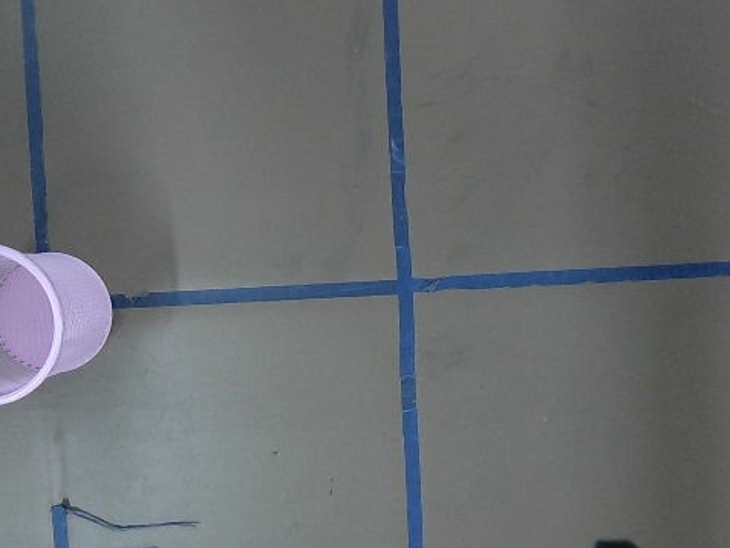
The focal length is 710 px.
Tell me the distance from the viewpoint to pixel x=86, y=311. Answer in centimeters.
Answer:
41.7 cm
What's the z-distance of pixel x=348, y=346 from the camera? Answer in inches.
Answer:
18.9 in
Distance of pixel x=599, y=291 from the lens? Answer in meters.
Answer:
0.483 m
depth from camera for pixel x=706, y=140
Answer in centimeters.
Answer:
48.4 cm
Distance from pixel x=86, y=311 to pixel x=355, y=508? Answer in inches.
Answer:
8.7 in
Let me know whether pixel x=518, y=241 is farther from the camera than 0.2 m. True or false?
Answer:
True
